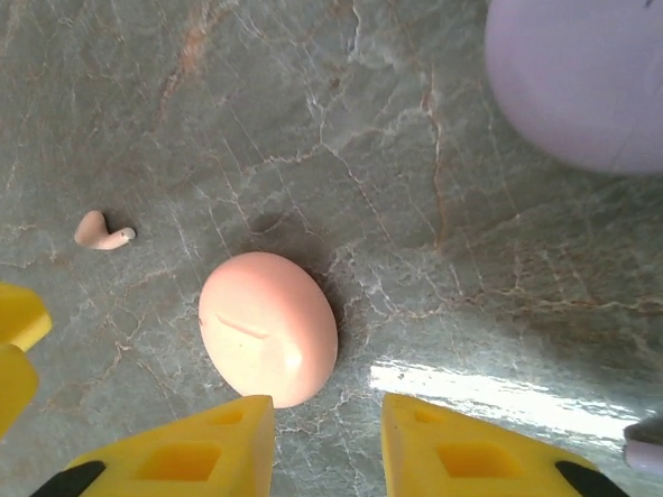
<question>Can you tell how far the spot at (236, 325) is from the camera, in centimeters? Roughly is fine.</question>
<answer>13 centimeters.</answer>
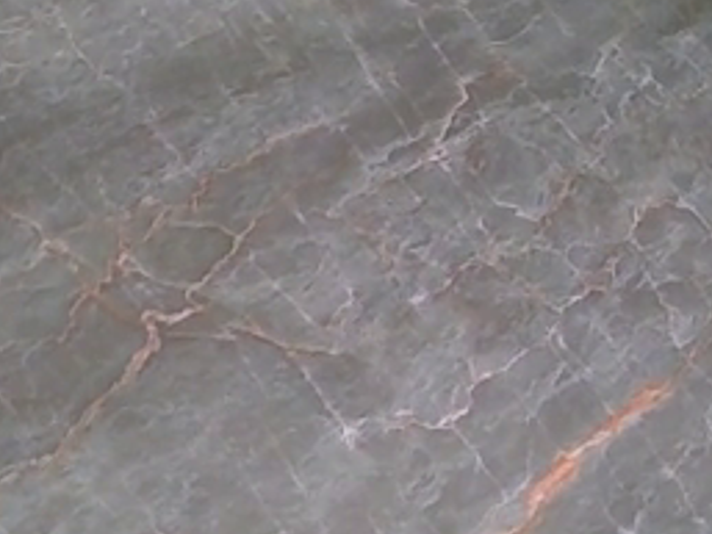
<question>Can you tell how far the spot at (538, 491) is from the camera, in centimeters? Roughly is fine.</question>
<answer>27 centimeters.</answer>
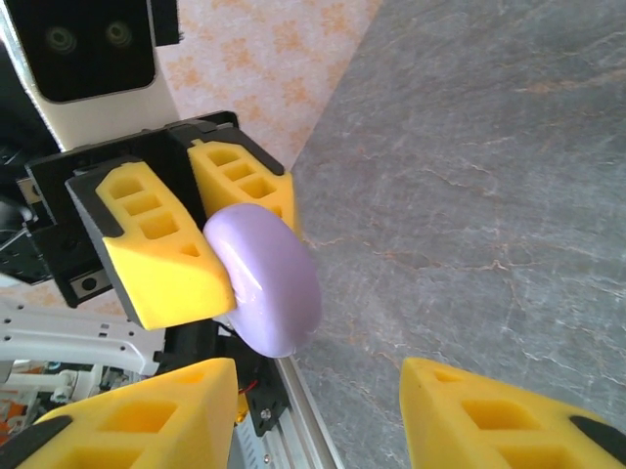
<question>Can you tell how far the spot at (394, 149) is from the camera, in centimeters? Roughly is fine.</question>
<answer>47 centimeters.</answer>
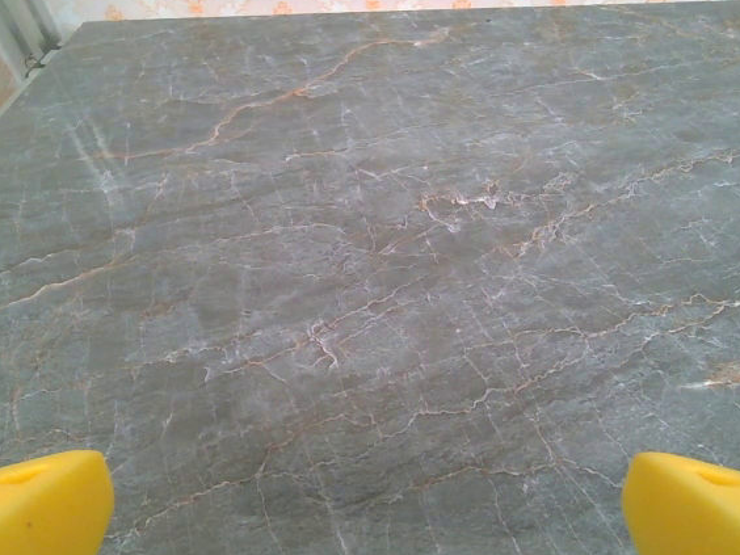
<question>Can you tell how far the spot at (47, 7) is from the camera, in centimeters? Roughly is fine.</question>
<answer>42 centimeters.</answer>
